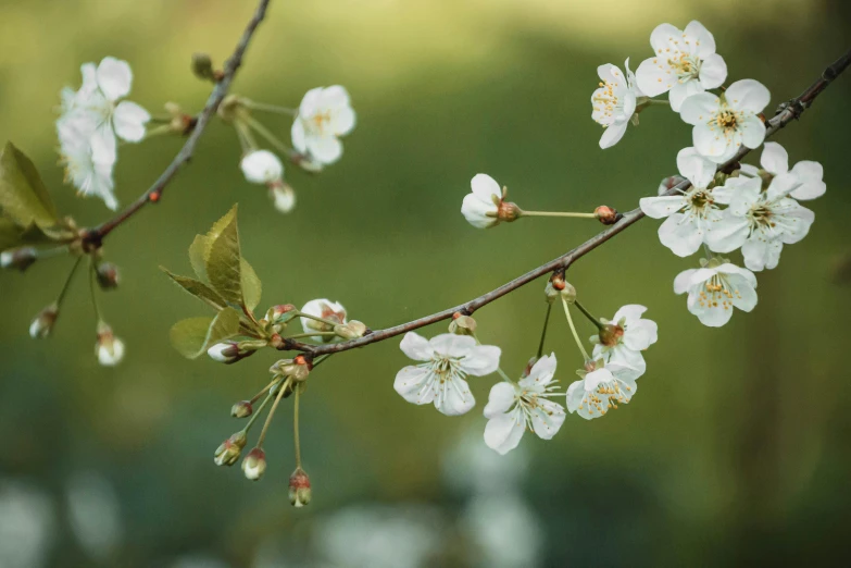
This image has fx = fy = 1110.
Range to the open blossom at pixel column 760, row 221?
Approximately 28.1 cm
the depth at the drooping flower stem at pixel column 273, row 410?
Approximately 27.5 cm
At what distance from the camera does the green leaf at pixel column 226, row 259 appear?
Approximately 25.9 cm
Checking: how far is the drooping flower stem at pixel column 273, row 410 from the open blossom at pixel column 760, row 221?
Approximately 13.1 cm
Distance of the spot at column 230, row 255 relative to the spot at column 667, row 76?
Approximately 12.1 cm
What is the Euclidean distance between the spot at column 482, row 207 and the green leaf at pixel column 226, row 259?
Approximately 7.0 cm
